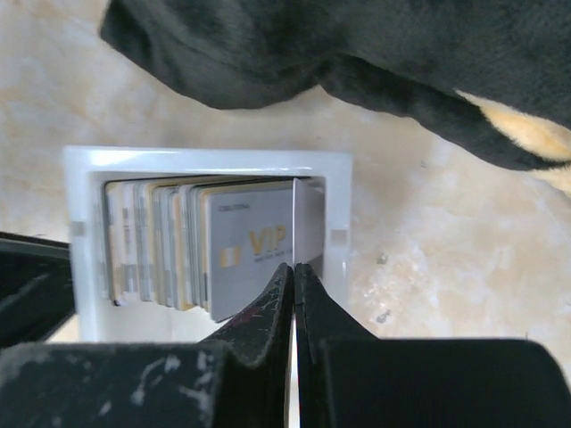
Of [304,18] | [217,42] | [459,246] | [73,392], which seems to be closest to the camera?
[73,392]

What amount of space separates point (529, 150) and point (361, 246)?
0.343 feet

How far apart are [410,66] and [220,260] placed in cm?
11.5

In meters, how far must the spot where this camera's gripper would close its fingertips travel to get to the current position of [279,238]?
0.041

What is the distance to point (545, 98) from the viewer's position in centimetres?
12.2

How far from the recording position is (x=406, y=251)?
23.3 centimetres

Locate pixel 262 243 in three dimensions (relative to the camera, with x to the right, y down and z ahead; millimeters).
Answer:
(-10, 14, 181)

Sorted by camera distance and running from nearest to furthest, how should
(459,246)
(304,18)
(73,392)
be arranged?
1. (73,392)
2. (304,18)
3. (459,246)

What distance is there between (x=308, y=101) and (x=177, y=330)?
0.553ft

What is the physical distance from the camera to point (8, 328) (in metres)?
0.157

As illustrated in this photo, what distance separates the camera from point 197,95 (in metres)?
0.210

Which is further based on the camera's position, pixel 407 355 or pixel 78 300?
pixel 78 300

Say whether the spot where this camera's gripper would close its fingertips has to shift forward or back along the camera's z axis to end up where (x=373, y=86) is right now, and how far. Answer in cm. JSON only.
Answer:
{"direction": "forward", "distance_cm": 3.2}

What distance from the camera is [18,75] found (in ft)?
0.792

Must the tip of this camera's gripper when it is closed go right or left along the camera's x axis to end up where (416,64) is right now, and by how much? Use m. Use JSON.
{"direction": "right", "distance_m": 0.050}

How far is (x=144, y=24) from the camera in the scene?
206 millimetres

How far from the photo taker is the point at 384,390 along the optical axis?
3.1 cm

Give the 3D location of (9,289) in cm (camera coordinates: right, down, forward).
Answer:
(-11.0, 3.0, 15.8)

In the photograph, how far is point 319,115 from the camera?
225 millimetres

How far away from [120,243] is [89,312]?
35 mm

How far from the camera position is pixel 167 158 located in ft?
0.526

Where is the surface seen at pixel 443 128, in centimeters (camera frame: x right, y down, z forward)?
(7.7, -4.2, 18.4)

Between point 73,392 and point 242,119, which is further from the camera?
point 242,119

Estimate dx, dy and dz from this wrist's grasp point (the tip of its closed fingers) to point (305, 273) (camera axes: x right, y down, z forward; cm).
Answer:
(0.2, -0.2, -2.0)

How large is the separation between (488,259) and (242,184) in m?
0.158

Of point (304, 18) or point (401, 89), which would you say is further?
point (401, 89)

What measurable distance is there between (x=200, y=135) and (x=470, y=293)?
0.192m
